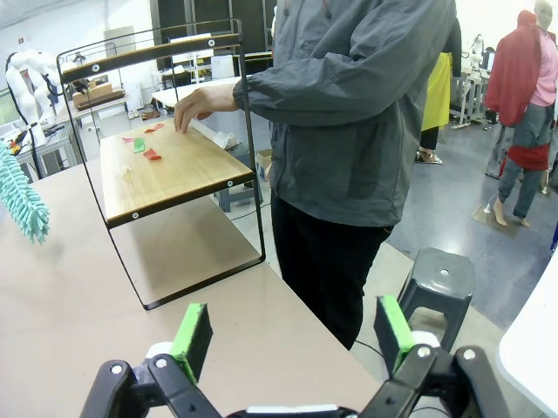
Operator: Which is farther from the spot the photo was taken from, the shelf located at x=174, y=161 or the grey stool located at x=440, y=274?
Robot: The grey stool
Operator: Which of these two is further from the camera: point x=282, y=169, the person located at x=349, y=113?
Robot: Point x=282, y=169
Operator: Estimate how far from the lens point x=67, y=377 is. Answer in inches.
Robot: Approximately 12.5 inches
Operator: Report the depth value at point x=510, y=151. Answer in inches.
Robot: Approximately 65.3 inches
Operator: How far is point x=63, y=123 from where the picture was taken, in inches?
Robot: Approximately 84.5 inches
